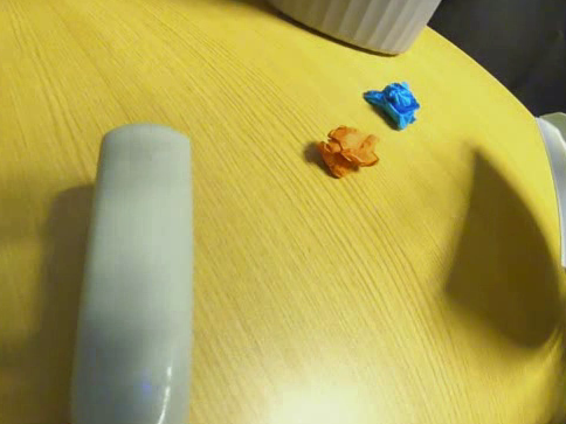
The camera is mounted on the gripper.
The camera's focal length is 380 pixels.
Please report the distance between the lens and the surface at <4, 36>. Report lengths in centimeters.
The camera sees the surface at <4, 36> at a depth of 24.3 cm.

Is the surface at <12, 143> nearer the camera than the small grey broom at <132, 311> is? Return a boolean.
False

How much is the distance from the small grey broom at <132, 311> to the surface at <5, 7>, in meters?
The segment joining the small grey broom at <132, 311> and the surface at <5, 7> has a length of 0.411 m.

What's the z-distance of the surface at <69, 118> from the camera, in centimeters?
The distance from the camera to the surface at <69, 118> is 21.2 cm.

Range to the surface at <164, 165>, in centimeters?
The camera is separated from the surface at <164, 165> by 12.5 cm.

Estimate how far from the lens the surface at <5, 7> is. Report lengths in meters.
The surface at <5, 7> is at a depth of 0.270 m.

